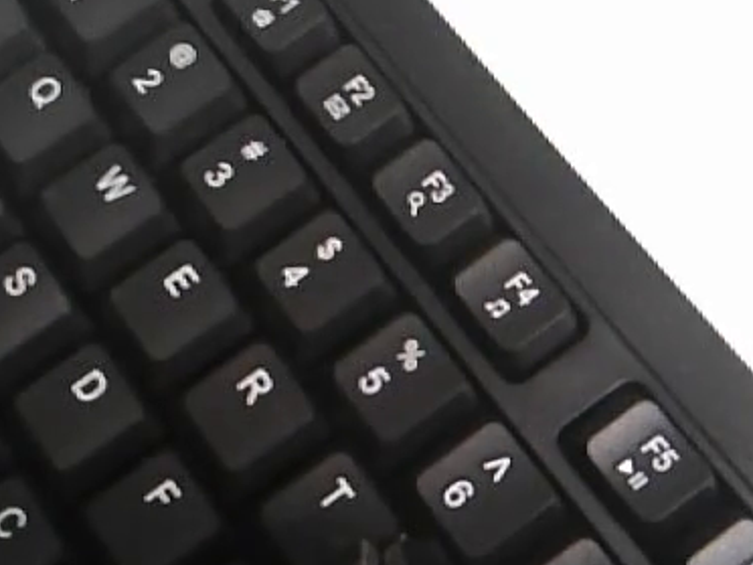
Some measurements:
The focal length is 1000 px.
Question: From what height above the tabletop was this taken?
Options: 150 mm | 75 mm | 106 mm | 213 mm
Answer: 150 mm

